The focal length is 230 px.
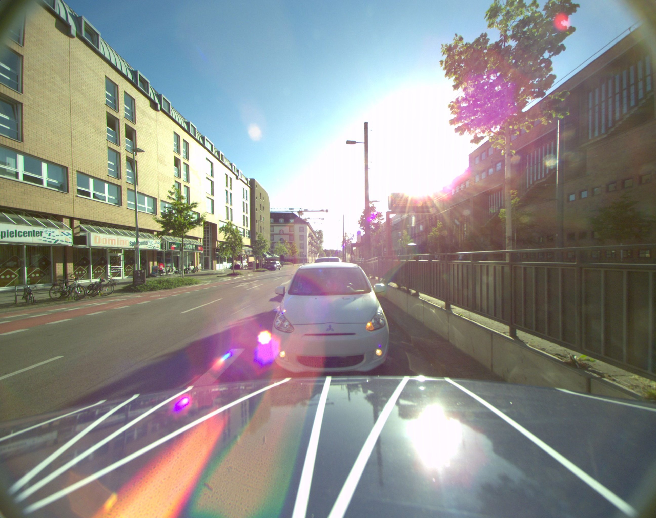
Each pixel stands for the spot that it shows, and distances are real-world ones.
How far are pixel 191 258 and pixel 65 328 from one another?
88.2ft

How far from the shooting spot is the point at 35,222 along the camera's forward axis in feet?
44.9

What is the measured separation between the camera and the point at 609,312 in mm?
1649

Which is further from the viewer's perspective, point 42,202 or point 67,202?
point 67,202

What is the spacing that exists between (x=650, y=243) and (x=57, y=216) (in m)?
44.9

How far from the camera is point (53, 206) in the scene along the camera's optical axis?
14507mm

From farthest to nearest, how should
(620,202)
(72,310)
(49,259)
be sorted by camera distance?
(620,202) > (49,259) > (72,310)

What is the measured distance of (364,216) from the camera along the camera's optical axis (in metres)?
17.4

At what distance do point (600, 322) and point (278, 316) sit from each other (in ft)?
10.3

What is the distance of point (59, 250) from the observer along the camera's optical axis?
50.4ft

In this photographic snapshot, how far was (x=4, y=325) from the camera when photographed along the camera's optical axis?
709 centimetres

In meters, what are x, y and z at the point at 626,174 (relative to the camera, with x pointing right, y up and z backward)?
(26.96, 7.91, -20.93)

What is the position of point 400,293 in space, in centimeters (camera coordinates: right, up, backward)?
(198, -90, -645)

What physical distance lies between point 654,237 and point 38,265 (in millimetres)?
45601

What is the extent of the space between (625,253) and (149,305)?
3685cm

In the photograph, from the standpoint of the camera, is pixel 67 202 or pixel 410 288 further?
pixel 67 202

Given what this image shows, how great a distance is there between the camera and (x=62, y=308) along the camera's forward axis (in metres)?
9.74

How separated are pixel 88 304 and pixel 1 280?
7690mm

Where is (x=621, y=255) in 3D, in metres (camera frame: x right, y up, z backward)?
(27.17, 0.53, -21.41)

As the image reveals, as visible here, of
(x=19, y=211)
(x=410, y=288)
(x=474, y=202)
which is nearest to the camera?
(x=410, y=288)

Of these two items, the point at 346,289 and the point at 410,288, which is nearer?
the point at 346,289

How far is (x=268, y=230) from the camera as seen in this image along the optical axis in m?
61.7

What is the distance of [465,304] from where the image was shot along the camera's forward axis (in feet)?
11.2
